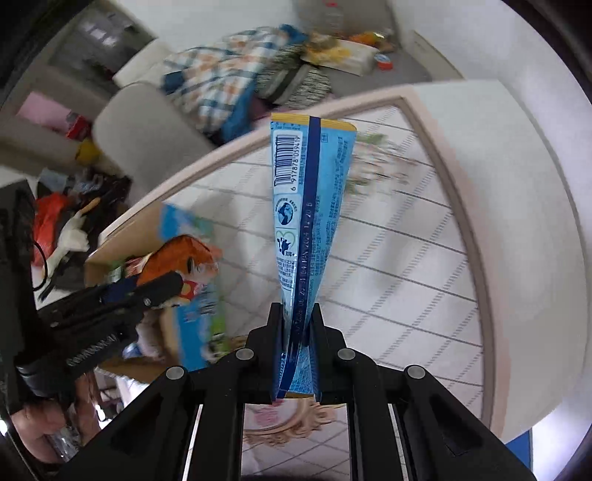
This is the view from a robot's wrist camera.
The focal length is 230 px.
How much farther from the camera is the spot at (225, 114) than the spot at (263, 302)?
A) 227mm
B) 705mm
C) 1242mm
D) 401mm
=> D)
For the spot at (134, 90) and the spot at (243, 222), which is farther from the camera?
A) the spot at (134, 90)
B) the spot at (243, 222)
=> A)
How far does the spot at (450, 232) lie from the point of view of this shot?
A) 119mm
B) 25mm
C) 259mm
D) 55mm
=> C)
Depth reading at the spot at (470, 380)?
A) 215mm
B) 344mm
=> A)
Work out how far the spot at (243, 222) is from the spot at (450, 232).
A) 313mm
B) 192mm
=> A)
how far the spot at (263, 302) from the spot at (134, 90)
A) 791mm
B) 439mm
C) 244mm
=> A)
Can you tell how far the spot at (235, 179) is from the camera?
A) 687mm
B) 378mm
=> B)
